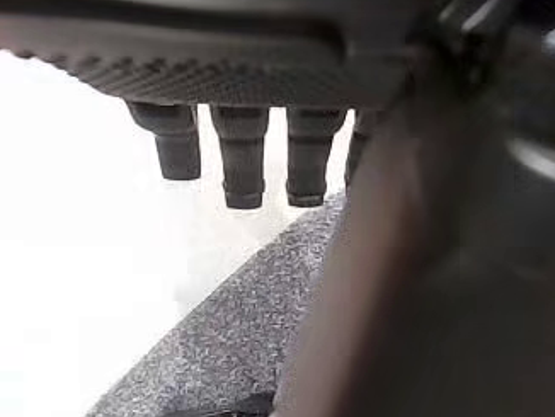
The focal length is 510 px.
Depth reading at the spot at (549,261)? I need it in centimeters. 6.7
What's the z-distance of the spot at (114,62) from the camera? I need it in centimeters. 7.1
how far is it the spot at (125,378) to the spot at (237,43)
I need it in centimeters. 50.5
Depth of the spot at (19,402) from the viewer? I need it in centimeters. 49.4
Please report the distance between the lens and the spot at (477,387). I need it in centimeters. 8.0
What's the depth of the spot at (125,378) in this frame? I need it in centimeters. 50.8
